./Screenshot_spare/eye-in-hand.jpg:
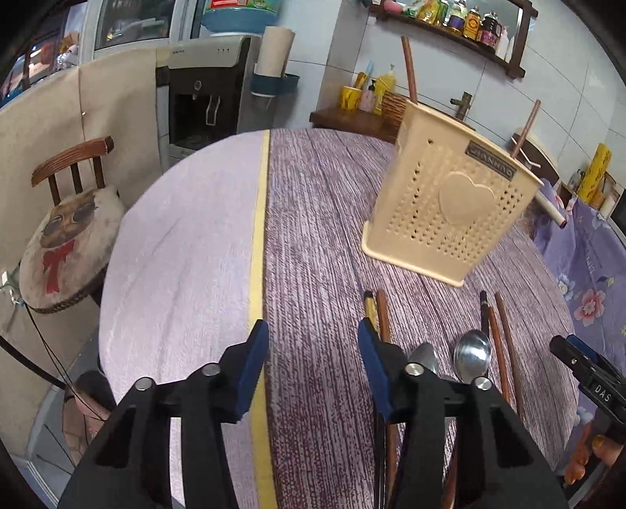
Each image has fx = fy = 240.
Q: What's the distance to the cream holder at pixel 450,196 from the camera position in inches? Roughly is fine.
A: 7in
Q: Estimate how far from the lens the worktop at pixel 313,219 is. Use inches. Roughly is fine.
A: 11in
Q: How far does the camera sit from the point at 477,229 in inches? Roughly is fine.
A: 7in
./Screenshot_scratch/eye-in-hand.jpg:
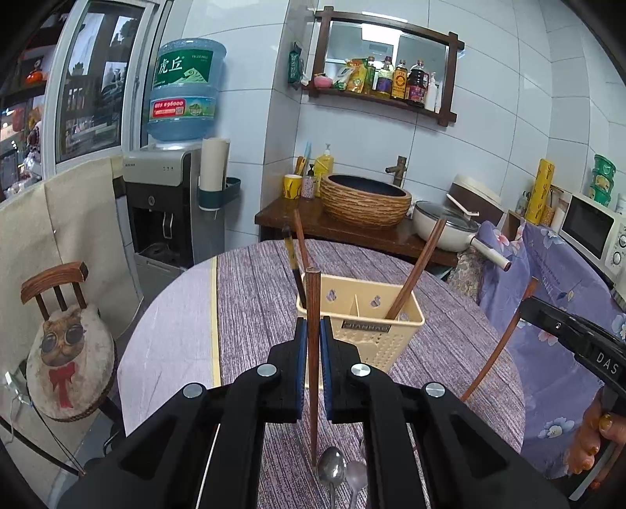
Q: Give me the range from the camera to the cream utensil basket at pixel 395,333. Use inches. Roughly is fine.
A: 10in
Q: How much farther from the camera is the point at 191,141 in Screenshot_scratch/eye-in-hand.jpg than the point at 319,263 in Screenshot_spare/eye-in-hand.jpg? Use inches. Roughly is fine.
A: 18in
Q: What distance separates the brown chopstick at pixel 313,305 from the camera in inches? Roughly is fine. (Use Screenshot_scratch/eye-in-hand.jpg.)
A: 5in
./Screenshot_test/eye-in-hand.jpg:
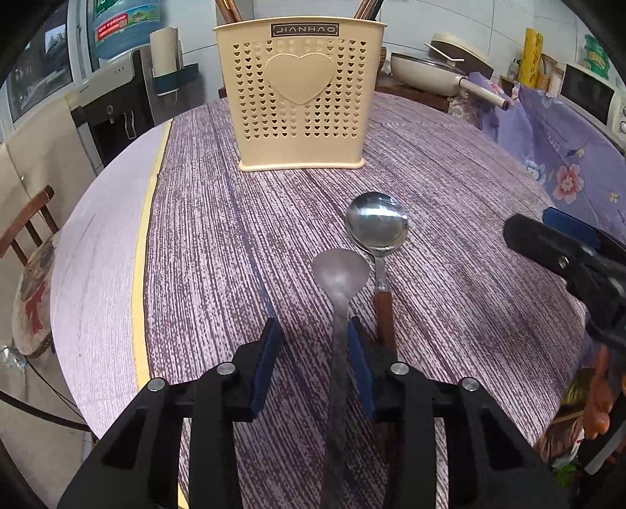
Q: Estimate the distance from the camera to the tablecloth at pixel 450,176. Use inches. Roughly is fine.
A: 9in
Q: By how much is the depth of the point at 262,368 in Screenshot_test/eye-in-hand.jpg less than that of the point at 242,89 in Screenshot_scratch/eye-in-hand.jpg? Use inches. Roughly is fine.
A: 24in
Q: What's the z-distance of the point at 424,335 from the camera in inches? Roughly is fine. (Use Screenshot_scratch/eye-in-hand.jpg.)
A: 17in
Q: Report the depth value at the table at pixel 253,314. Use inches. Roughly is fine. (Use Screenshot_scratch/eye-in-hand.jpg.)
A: 17in
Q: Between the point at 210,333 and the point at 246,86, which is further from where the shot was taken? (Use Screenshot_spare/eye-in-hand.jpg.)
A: the point at 246,86
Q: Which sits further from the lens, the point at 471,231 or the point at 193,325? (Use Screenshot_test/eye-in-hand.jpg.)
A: the point at 471,231
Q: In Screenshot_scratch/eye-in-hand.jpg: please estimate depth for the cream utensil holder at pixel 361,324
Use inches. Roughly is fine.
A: 9in
